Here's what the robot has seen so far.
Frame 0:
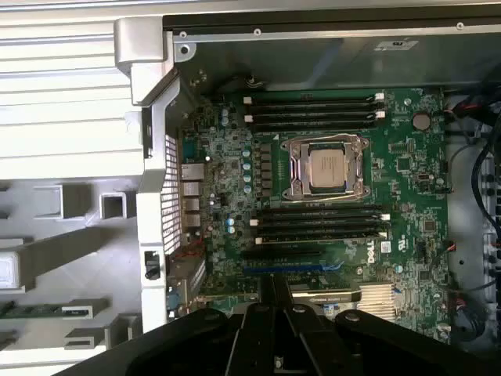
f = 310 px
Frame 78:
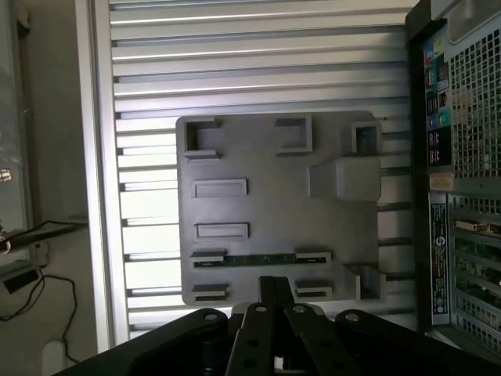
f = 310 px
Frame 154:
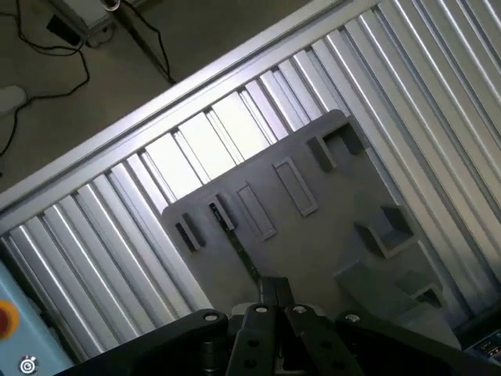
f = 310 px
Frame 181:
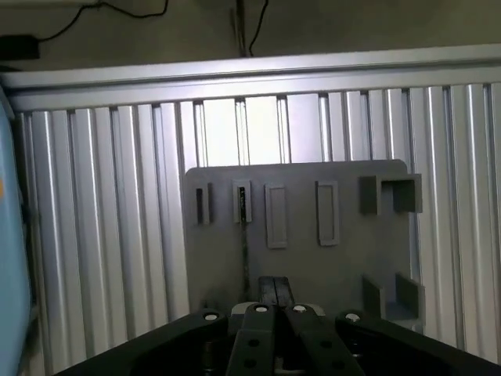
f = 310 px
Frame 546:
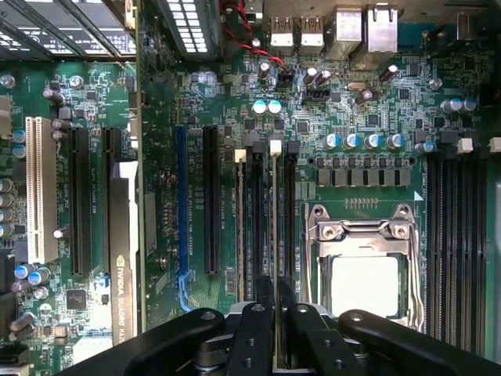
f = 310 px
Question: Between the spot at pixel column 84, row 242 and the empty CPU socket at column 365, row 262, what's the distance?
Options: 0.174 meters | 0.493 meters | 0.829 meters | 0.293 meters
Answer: 0.174 meters

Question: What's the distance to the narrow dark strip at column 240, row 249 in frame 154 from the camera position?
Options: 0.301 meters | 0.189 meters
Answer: 0.301 meters

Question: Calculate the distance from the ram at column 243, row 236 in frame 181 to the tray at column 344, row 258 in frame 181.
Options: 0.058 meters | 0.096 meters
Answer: 0.096 meters

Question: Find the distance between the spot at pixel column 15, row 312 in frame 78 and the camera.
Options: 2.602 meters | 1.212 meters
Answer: 1.212 meters

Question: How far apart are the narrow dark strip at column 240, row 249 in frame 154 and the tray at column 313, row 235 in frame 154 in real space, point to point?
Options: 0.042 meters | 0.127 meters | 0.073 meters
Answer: 0.073 meters

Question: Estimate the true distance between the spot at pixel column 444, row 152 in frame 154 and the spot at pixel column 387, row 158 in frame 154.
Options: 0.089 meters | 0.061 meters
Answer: 0.061 meters

